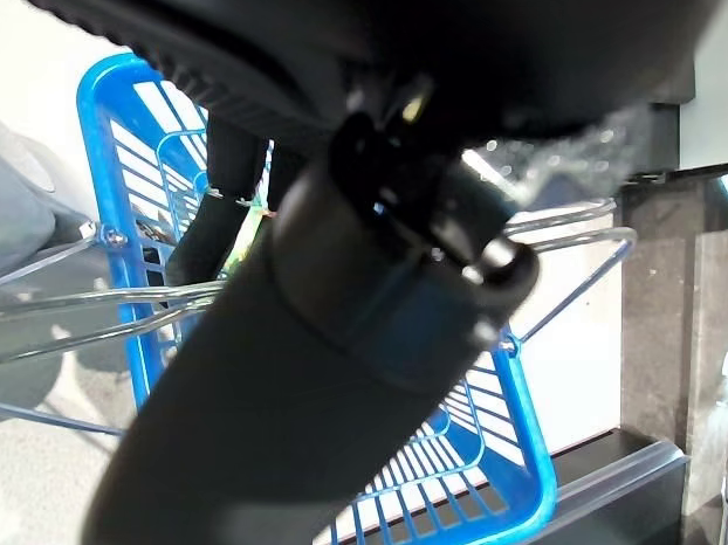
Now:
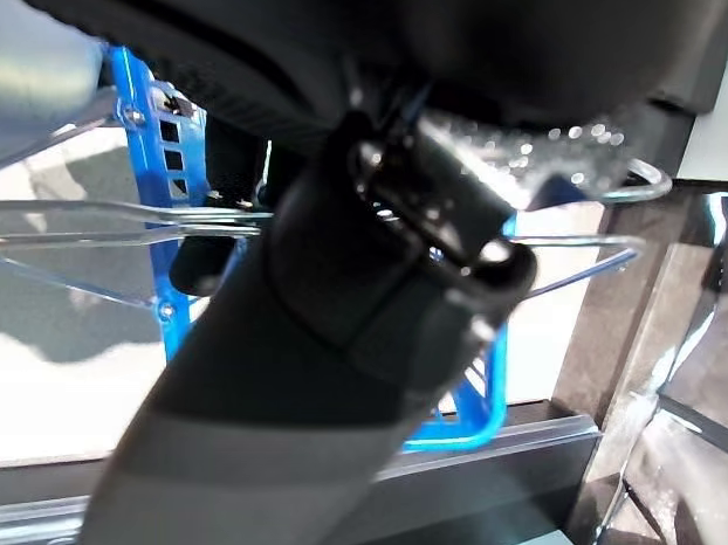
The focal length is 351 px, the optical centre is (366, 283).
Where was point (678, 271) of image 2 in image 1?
[714, 262]
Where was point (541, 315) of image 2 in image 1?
[581, 340]
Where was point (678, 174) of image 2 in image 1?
[681, 166]
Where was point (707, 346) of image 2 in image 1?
out of view
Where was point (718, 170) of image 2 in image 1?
[721, 153]
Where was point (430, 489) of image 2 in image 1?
out of view
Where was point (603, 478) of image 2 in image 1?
[704, 505]
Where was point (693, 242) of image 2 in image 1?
[720, 228]
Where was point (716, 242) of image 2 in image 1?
out of view
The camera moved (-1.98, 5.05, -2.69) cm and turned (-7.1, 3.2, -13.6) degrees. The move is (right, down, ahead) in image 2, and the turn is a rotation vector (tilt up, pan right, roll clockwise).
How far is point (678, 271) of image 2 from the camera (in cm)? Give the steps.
In image 1: (714, 262)
Lens distortion: small
With the camera's turn undone = (714, 262) rotated by (7.1, -3.2, 13.6) degrees = (678, 297)
Shift in y = 297 − 271 = 26 px
Pixels from centre = 297 − 283 = 14 px
Depth = (focal length × move down − pixels from centre × move ahead) / shift = (351 × 5.05 − 14 × (-2.69)) / 26 = (1772.55 − (-37.66)) / 26 = 1810.21 / 26 = 69.6 cm
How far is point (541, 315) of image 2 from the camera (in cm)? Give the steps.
In image 1: (581, 340)
Lens distortion: small
With the camera's turn undone = (581, 340) rotated by (7.1, -3.2, 13.6) degrees = (538, 339)
Shift in y = 339 − 315 = 24 px
Pixels from centre = 339 − 283 = 56 px
Depth = (focal length × move down − pixels from centre × move ahead) / shift = (351 × 5.05 − 56 × (-2.69)) / 24 = (1772.55 − (-150.64)) / 24 = 1923.19 / 24 = 80.1 cm
